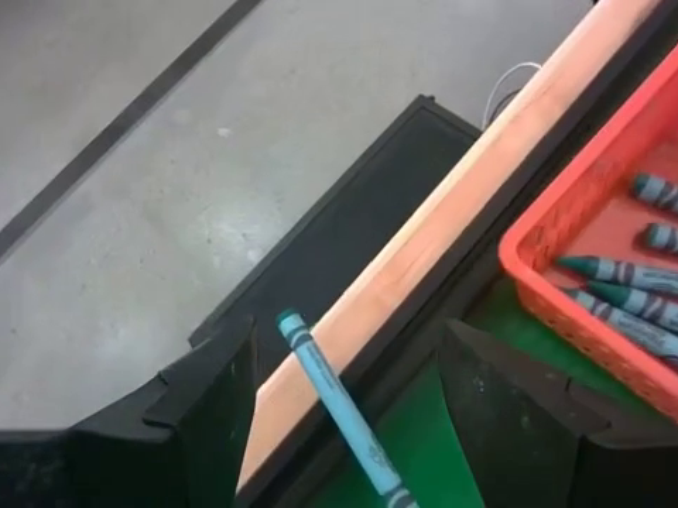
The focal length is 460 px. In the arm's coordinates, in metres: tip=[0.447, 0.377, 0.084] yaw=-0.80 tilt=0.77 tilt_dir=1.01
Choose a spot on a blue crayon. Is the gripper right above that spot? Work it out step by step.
Blue crayon: pixel (665, 239)
Where the gripper would land: (374, 374)
Error right in the picture ~ 0.106 m
Error up in the picture ~ 0.043 m
Picture right, in the arm's axes = (cos(yaw), sin(yaw)) = (cos(-0.80), sin(-0.80)) = (0.697, -0.717)
Picture up, in the arm's axes = (-sin(yaw), cos(yaw)) = (0.717, 0.697)
Move = error right * picture right + error up * picture up = 0.106 * (0.697, -0.717) + 0.043 * (0.717, 0.697) = (0.105, -0.046) m
Goal = tip + move = (0.447, 0.377) + (0.105, -0.046) = (0.552, 0.331) m
Length of the move = sqrt(0.105**2 + (-0.046)**2) = 0.115 m
Lined up (within 0.02 m)? 0.115 >= 0.02, so no
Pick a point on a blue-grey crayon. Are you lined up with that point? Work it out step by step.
Blue-grey crayon: pixel (355, 429)
Where the gripper would land: (374, 374)
Error right in the picture ~ -0.007 m
Error up in the picture ~ -0.019 m
Picture right, in the arm's axes = (cos(yaw), sin(yaw)) = (cos(-0.80), sin(-0.80)) = (0.697, -0.717)
Picture up, in the arm's axes = (-sin(yaw), cos(yaw)) = (0.717, 0.697)
Move = error right * picture right + error up * picture up = -0.007 * (0.697, -0.717) + (-0.019) * (0.717, 0.697) = (-0.019, -0.008) m
Goal = tip + move = (0.447, 0.377) + (-0.019, -0.008) = (0.428, 0.369) m
Length of the move = sqrt((-0.019)**2 + (-0.008)**2) = 0.021 m
Lined up (within 0.02 m)? 0.021 >= 0.02, so no
